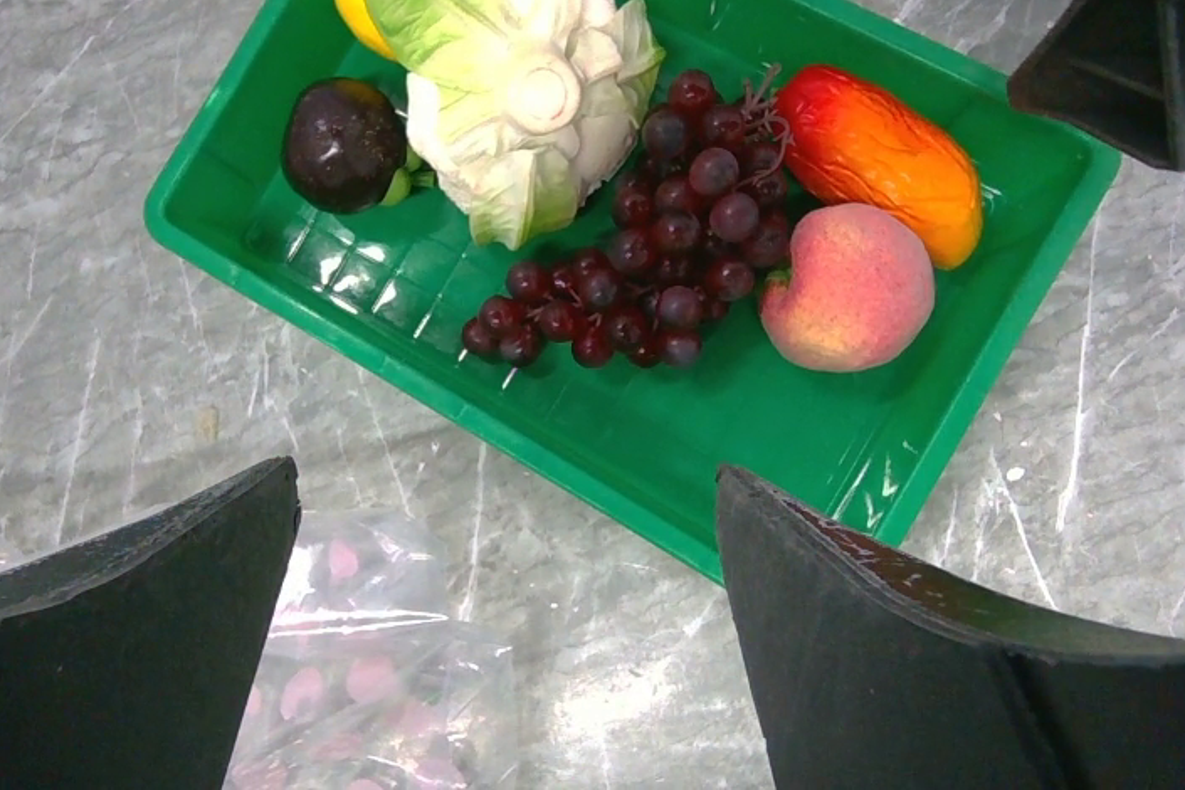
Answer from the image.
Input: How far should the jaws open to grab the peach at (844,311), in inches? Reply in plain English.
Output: The estimated width of the peach at (844,311) is 2.4 inches.
